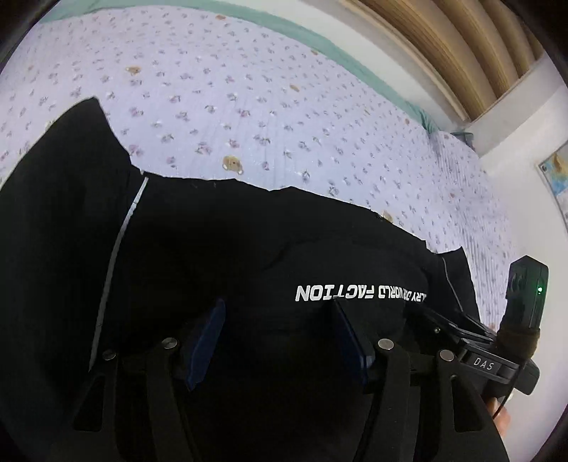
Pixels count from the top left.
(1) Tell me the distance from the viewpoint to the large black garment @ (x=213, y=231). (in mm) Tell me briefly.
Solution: About 137 mm from the camera.
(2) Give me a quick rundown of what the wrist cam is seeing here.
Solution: A black piece of clothing with white lettering and thin light piping lies across a pale lilac sheet with a small print. Black gripper fingers reach in from the bottom, and another black device marked DAS is at the right with part of a hand by it. A brown ribbed surface and a white wall show at the upper right.
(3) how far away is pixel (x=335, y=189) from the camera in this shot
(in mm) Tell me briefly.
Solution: 235 mm from the camera.
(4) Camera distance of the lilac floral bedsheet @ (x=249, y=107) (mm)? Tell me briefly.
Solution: I'd estimate 229 mm.
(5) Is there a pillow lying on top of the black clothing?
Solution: No, there's no pillow on top of it.
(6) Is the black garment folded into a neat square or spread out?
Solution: It's spread out across the bed, not folded into a neat square.
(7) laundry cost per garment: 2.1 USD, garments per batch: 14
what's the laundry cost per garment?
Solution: It's 2.1 USD per garment.
